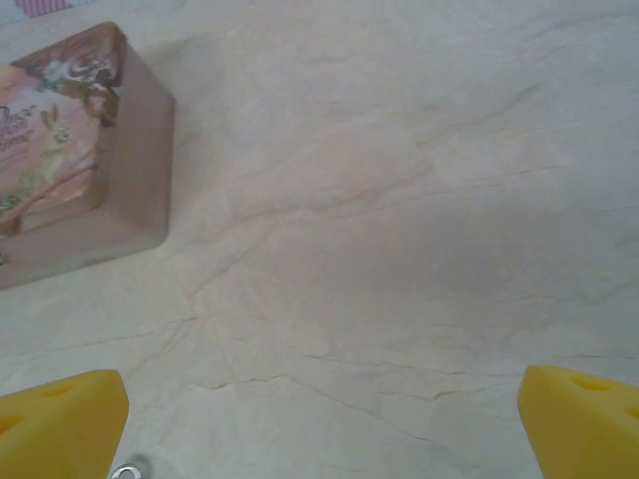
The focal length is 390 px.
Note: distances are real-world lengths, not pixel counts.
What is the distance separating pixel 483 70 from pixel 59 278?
39.2 cm

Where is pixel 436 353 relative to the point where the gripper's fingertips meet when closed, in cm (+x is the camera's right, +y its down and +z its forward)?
(6.9, 3.1, 13.4)

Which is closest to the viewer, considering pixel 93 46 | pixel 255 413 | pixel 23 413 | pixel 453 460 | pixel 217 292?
pixel 23 413

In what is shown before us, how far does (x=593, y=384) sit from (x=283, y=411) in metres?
0.19

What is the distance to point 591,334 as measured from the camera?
0.682ft

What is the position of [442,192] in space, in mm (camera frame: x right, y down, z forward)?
(87, -33, 267)

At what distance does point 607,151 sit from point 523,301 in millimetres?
113

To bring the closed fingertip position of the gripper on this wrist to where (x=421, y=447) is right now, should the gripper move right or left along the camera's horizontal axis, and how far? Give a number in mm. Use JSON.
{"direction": "right", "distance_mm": 56}

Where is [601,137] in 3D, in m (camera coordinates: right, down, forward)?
(0.184, -0.066, 0.249)

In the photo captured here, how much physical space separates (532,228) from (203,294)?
0.747 feet

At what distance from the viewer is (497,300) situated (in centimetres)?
22.9

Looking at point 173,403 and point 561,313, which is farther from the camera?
point 173,403

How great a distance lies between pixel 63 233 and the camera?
0.28 metres

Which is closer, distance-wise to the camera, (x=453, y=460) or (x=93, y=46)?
(x=453, y=460)

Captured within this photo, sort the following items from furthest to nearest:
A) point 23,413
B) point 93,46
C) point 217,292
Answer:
point 93,46 → point 217,292 → point 23,413

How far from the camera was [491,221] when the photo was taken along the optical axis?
249 mm

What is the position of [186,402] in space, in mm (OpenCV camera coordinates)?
(-86, 108, 261)

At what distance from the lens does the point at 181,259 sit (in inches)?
12.20

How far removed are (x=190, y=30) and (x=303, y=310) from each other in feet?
1.17

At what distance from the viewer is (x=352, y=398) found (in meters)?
0.23

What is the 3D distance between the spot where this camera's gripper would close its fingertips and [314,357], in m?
0.16

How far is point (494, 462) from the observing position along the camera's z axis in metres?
0.20

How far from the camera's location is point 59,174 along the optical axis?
26.0cm

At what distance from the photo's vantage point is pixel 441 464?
0.20 m

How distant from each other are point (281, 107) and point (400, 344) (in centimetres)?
22.5

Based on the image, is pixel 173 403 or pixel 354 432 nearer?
pixel 354 432

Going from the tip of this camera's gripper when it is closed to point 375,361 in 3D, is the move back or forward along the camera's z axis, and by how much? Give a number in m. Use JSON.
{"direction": "forward", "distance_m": 0.143}
